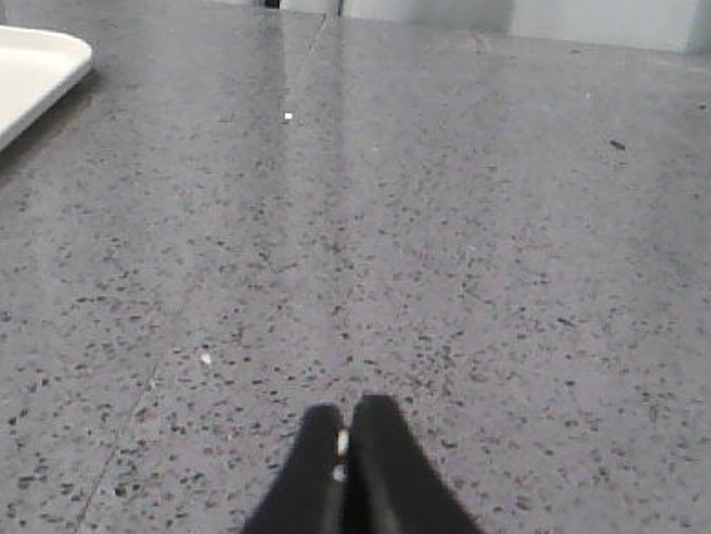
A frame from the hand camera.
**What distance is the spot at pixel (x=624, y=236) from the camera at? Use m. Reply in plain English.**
The depth of the spot at pixel (x=624, y=236) is 0.354 m.

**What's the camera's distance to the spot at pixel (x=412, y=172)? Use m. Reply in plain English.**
Seen from the camera, the spot at pixel (x=412, y=172) lies at a depth of 0.390 m.

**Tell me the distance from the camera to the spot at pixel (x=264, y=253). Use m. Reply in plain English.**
In this image, the depth of the spot at pixel (x=264, y=253) is roughly 0.316 m.

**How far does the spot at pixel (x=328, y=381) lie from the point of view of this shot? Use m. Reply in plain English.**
The distance from the camera to the spot at pixel (x=328, y=381) comes out to 0.257 m.

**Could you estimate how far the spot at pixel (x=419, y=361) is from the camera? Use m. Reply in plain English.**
Seen from the camera, the spot at pixel (x=419, y=361) lies at a depth of 0.270 m.

